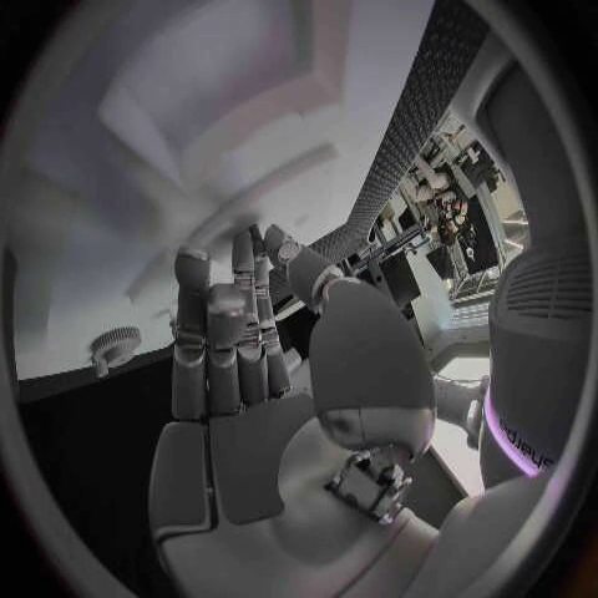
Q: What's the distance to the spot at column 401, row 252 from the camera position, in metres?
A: The depth is 1.089m.
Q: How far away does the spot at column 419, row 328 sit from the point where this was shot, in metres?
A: I'd say 2.878m.
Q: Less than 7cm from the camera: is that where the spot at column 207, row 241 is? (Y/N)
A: N.
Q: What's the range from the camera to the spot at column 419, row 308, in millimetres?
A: The spot at column 419, row 308 sits about 2803mm away.
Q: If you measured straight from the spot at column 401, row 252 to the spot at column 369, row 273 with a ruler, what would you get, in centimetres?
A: About 30.9cm, straight-line.
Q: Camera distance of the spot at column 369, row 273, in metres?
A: Depth: 1.103m.
